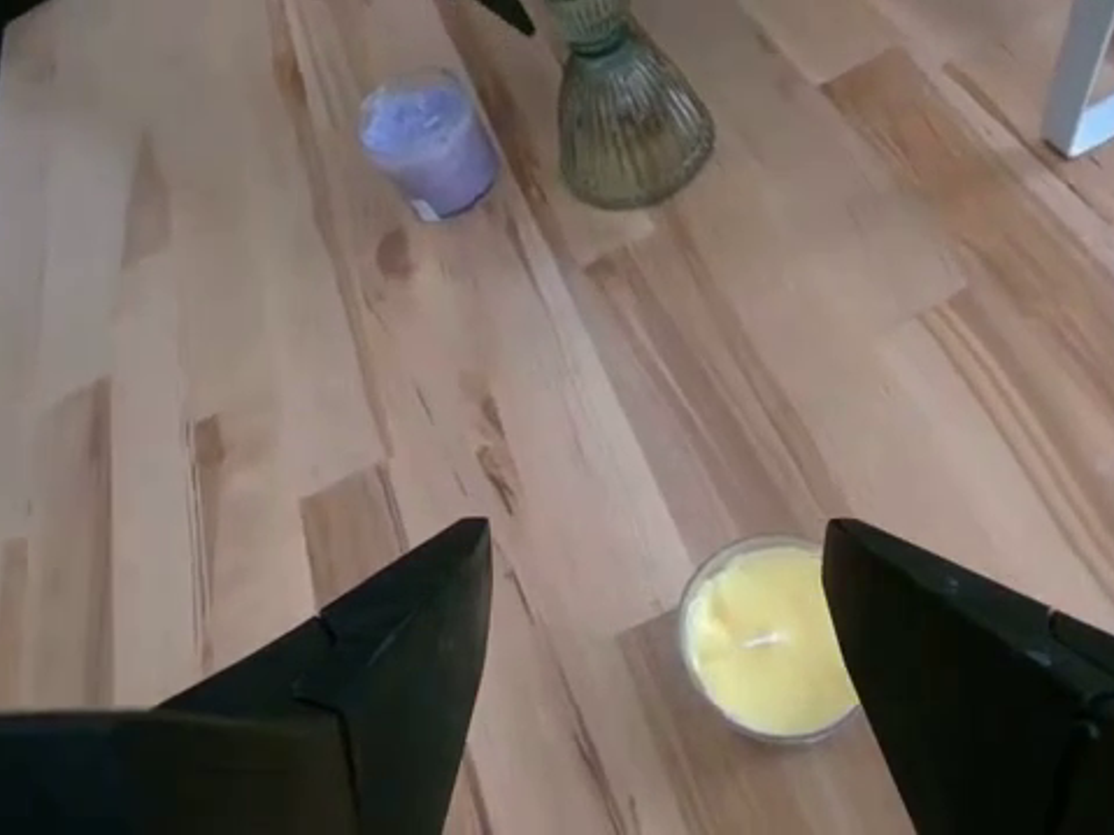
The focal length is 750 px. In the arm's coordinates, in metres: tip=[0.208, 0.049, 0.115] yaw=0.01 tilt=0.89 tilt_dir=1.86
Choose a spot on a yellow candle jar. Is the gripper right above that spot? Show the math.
Yellow candle jar: at (766, 638)
Going straight down, the gripper lands at: (769, 663)
Gap right in the image ~ 0.000 m
Gap up in the image ~ 0.006 m
Image right, in the arm's axes = (cos(yaw), sin(yaw)) = (cos(0.01), sin(0.01)) = (1.000, 0.010)
Image up, in the arm's axes = (-sin(yaw), cos(yaw)) = (-0.010, 1.000)
Move = gap right * image right + gap up * image up = 0.000 * (1.000, 0.010) + 0.006 * (-0.010, 1.000) = (0.000, 0.006) m
Target = tip + move = (0.208, 0.049) + (0.000, 0.006) = (0.208, 0.055) m
Distance to move = sqrt(0.000**2 + 0.006**2) = 0.006 m
Lined up (within 0.02 m)? 0.006 < 0.02, so yes
